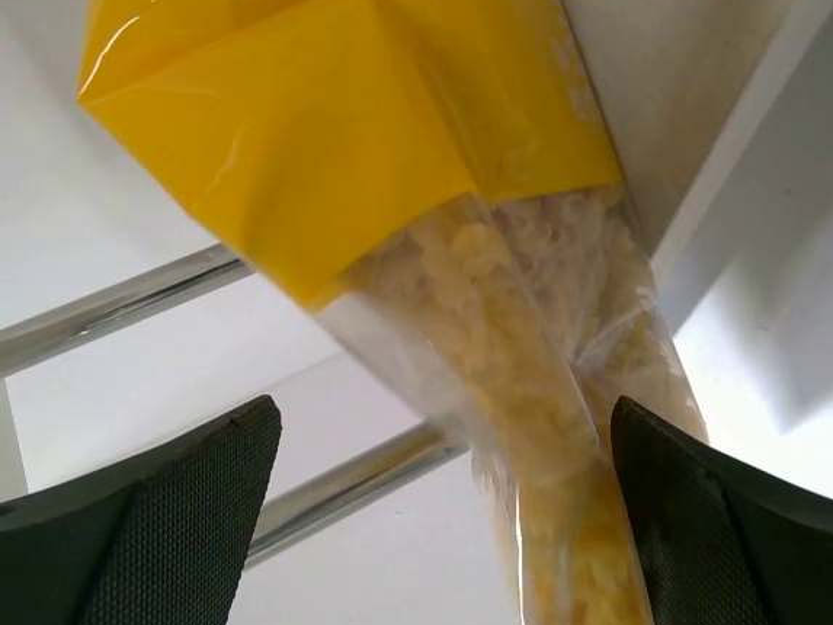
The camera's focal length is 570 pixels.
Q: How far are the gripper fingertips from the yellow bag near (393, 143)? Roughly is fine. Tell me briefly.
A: The distance from the fingertips to the yellow bag near (393, 143) is 6 cm.
